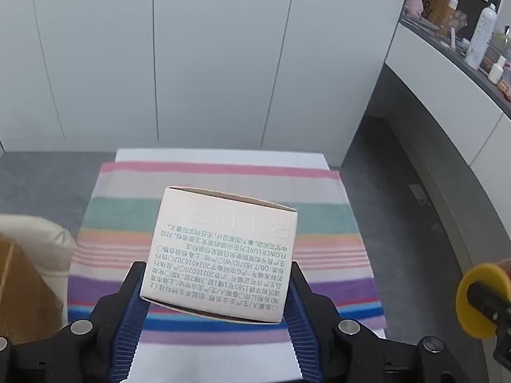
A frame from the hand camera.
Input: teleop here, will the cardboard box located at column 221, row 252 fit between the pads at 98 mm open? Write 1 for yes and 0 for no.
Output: 1
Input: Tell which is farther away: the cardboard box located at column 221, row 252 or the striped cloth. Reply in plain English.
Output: In this photo, of the cardboard box located at column 221, row 252 and the striped cloth, the more distant one is the striped cloth.
